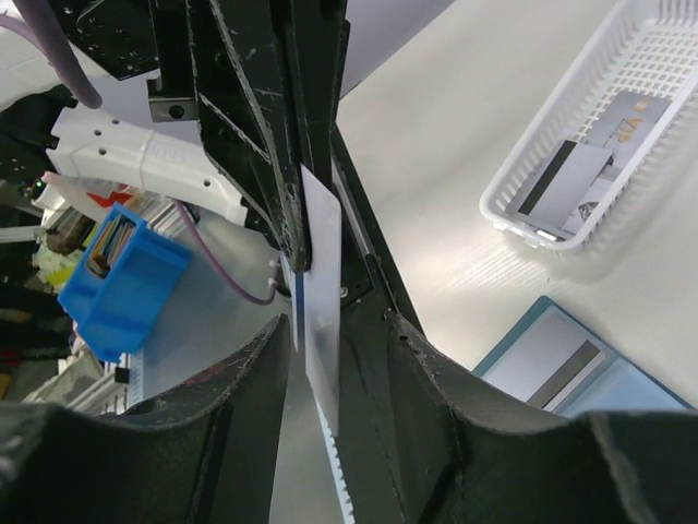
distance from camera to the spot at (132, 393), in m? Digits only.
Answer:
0.723
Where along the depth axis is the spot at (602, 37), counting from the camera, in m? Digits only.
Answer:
0.404
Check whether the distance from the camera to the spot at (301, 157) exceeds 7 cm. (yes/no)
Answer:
Yes.
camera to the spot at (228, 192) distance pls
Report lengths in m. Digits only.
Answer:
0.438
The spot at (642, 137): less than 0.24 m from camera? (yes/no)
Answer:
No.
